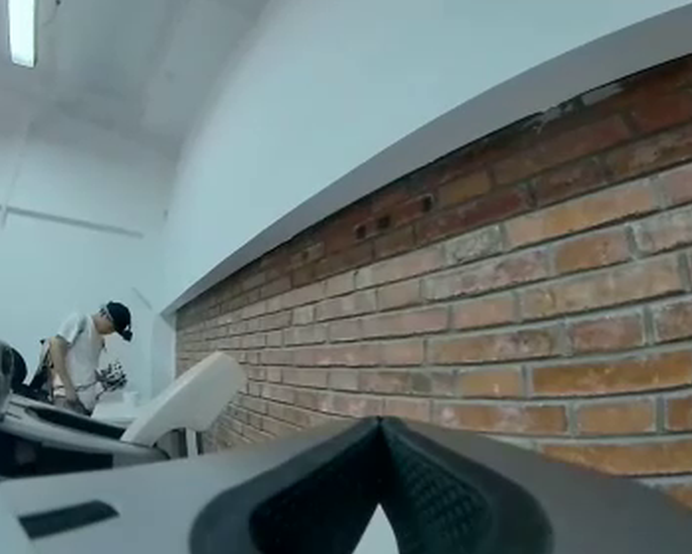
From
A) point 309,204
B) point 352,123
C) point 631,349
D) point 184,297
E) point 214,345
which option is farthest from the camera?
point 184,297

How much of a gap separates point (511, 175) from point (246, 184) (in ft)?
2.840

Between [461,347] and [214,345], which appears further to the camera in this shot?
[214,345]

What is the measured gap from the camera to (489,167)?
48.9 centimetres

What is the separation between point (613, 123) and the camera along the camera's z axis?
322 millimetres

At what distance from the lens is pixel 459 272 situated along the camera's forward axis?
51.6 centimetres

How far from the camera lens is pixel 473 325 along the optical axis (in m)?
0.480

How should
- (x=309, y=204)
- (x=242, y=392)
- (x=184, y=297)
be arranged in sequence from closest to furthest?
(x=309, y=204)
(x=242, y=392)
(x=184, y=297)

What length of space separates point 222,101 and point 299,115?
130.6cm

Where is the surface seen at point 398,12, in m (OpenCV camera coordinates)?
(0.101, -0.582, 0.522)

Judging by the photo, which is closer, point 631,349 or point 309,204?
point 631,349

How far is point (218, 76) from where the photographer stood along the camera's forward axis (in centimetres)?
211.1

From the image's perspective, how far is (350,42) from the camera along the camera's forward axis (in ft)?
2.122

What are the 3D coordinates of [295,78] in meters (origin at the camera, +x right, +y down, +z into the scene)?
(-0.175, -0.643, 0.866)

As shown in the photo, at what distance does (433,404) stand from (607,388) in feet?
0.974

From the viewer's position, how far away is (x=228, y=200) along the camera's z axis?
1156 mm

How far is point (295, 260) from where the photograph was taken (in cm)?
96.8

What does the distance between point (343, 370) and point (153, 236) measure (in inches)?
106.65

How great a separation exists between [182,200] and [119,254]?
94.7 cm

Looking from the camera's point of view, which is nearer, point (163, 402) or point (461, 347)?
point (163, 402)

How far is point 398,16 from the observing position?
20.53 inches

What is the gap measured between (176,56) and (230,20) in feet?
1.866

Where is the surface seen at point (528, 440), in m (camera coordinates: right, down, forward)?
(0.275, 0.254, 0.376)
